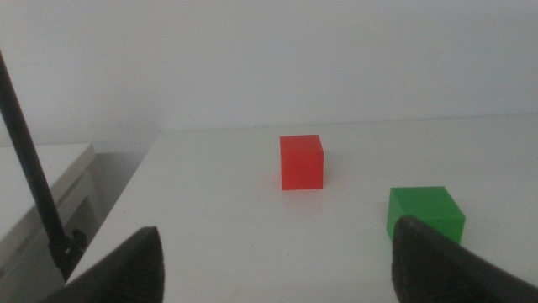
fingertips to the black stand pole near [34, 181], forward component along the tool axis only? 27.2 cm
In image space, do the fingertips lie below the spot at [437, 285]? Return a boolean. false
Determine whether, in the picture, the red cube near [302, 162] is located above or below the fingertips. above
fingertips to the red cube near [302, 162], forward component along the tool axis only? 32.6 cm
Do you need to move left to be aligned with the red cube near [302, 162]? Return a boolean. false
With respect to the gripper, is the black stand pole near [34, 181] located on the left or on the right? left
